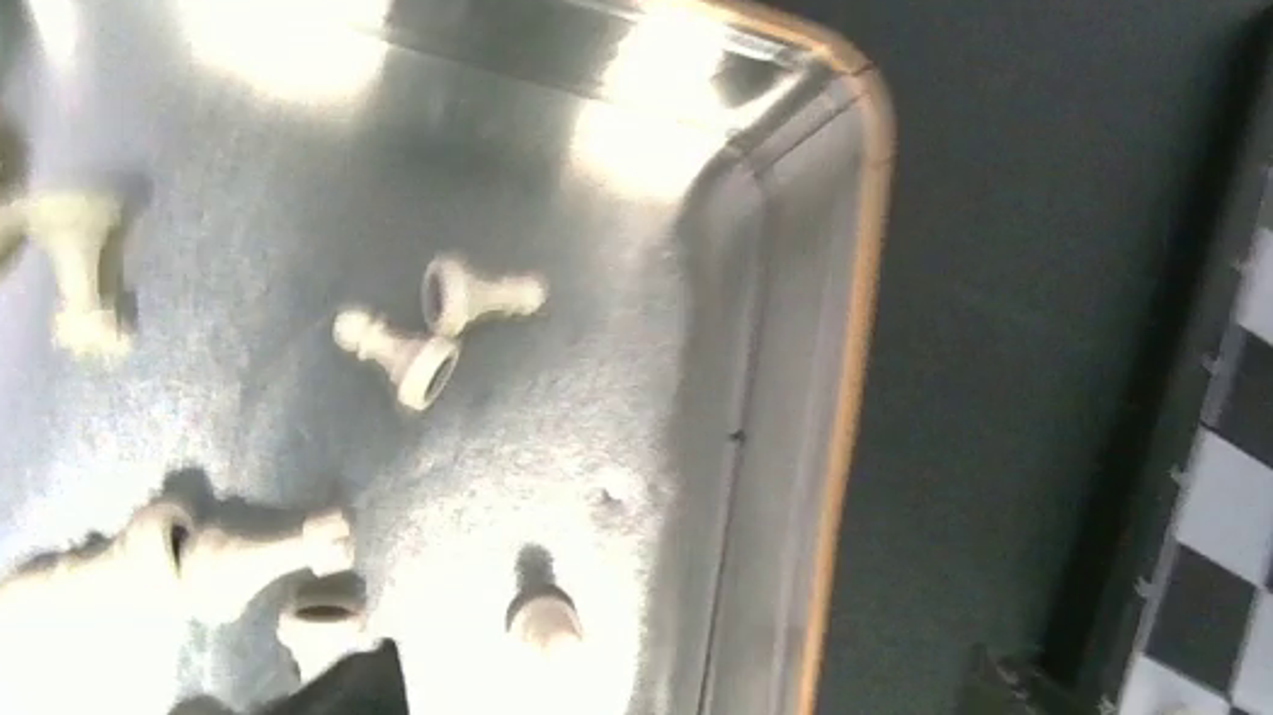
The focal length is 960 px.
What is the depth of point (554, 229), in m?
0.21
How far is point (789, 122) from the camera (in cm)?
20.8
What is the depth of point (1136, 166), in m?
0.28
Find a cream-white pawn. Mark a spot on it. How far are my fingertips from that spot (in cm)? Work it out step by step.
Where the fingertips would meet: pixel (686, 705), depth ~ 9.6 cm
Cream-white pawn: pixel (415, 359), depth ~ 19.7 cm
Forward = object depth - fingertip depth = 19.7 - 9.6 = 10.1 cm
Right of the fingertips ~ -5.5 cm
Down from the fingertips ~ -3.7 cm
Straight-line distance = sqrt(forward**2 + right**2 + down**2) = sqrt(10.1**2 + (-5.5)**2 + (-3.7)**2) = 12.1 cm
